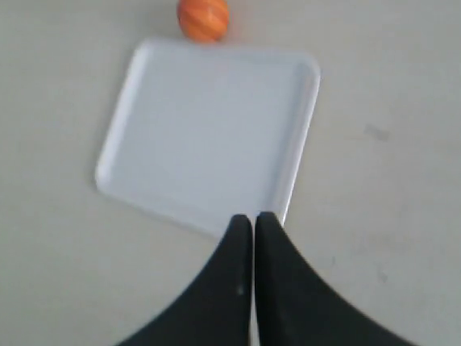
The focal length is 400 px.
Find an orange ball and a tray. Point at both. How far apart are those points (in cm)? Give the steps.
Orange ball: at (203, 15), depth: about 45.1 cm
Tray: at (205, 141), depth: about 46.2 cm
Offset across the image: about 14.2 cm
Depth offset = 46.2 - 45.1 = 1.1 cm
Straight-line distance = sqrt(offset across the image^2 + depth offset^2) = sqrt(14.2^2 + 1.1^2) = 14.2 cm
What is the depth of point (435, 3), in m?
0.391
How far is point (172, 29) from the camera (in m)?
0.534
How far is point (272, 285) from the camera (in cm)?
8.0
